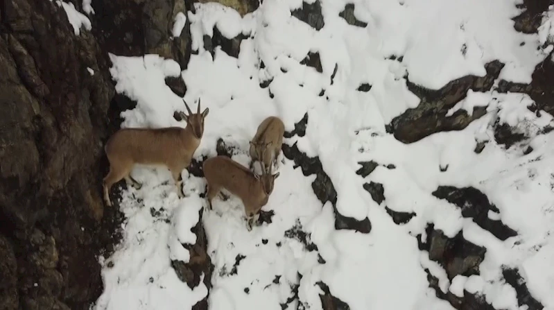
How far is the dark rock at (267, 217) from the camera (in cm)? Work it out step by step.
Edges: (259, 214), (274, 214)
True size ≈ 27.9 cm
Size in the image = 274 - 259 = 15 px
Focal length ≈ 390 px
Distance from the camera = focal length × true size / size in the image = 390 × 27.9 / 15 = 725.4 cm
